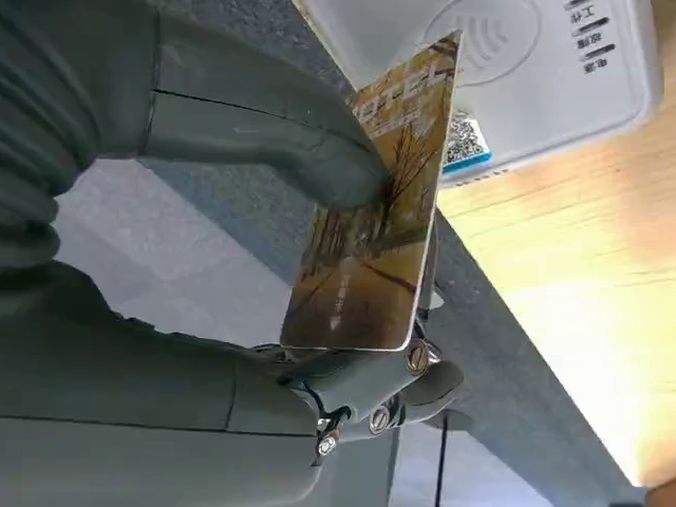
> What depth would a depth sensor at the camera report for the point at <590, 50>? In millimetres, please. A rough figure will do.
126 millimeters
> how far away is the point at <590, 50> from the point at <545, 419>
In millimetres, please. A rough figure will do.
2433 millimeters
> I'd like the distance from the camera to the point at <533, 307>. In millimetres, please. A rough figure will do.
268 millimeters
> Say the depth of the point at <654, 162>. In millimetres, please. A rough figure will do.
178 millimeters
